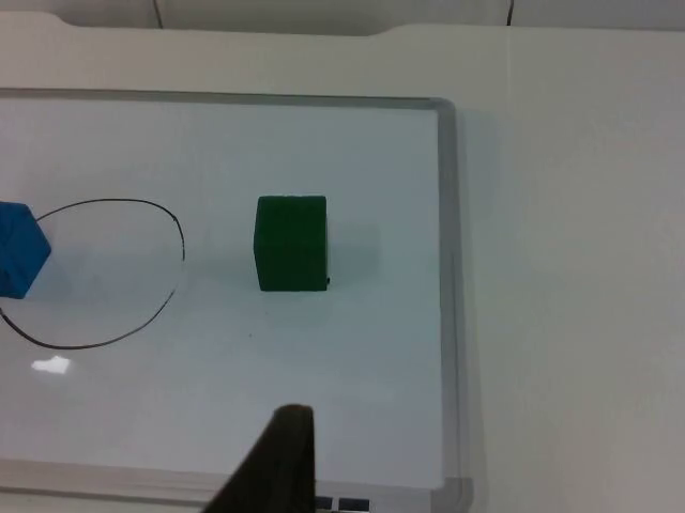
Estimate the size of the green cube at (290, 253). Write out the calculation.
Real size: about 6.6 cm
Opposite edges: (289, 197), (291, 290)
Apparent size = sqrt((291 - 289)^2 + (290 - 197)^2) = 93 px
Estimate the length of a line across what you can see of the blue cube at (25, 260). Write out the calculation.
Real size: about 6.5 cm
Opposite edges: (25, 205), (25, 295)
Apparent size = 295 - 205 = 90 px
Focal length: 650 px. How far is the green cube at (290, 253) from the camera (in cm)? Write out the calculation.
Depth = focal length * real size / apparent size = 650 * 6.6 / 93 = 46.1 cm
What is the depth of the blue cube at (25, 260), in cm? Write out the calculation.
Depth = focal length * real size / apparent size = 650 * 6.5 / 90 = 46.9 cm
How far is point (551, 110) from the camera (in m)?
0.595
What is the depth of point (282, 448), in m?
0.099
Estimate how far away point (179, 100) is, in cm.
62.2
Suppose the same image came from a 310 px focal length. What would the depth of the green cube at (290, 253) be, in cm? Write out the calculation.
Depth = focal length * real size / apparent size = 310 * 6.6 / 93 = 22.0 cm
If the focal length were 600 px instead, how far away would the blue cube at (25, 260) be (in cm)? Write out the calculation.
Depth = focal length * real size / apparent size = 600 * 6.5 / 90 = 43.3 cm
